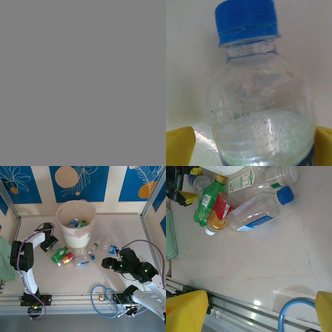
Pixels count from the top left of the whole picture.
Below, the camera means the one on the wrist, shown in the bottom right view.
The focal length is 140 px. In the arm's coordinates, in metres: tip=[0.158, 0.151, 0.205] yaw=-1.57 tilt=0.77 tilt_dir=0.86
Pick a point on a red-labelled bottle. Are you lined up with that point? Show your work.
Red-labelled bottle: at (220, 211)
Going straight down, the gripper lands at: (323, 268)
Gap right in the picture ≈ -0.227 m
Gap up in the picture ≈ 0.130 m
Picture right, in the arm's axes = (cos(yaw), sin(yaw)) = (cos(-1.57), sin(-1.57)) = (0.001, -1.000)
Picture up, in the arm's axes = (-sin(yaw), cos(yaw)) = (1.000, 0.001)
Move = gap right · picture right + gap up · picture up = -0.227 · (0.001, -1.000) + 0.130 · (1.000, 0.001) = (0.130, 0.227) m
Goal = tip + move = (0.158, 0.151) + (0.130, 0.227) = (0.288, 0.378) m
Length of the move = √(0.130² + 0.227²) = 0.262 m
Lined up (within 0.02 m)? 0.262 ≥ 0.02, so no
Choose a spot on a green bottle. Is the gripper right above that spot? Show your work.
Green bottle: at (205, 204)
Going straight down, the gripper lands at: (323, 268)
Gap right in the picture ≈ -0.296 m
Gap up in the picture ≈ 0.161 m
Picture right, in the arm's axes = (cos(yaw), sin(yaw)) = (cos(-1.57), sin(-1.57)) = (0.001, -1.000)
Picture up, in the arm's axes = (-sin(yaw), cos(yaw)) = (1.000, 0.001)
Move = gap right · picture right + gap up · picture up = -0.296 · (0.001, -1.000) + 0.161 · (1.000, 0.001) = (0.161, 0.296) m
Goal = tip + move = (0.158, 0.151) + (0.161, 0.296) = (0.319, 0.447) m
Length of the move = √(0.161² + 0.296²) = 0.337 m
Lined up (within 0.02 m)? 0.337 ≥ 0.02, so no
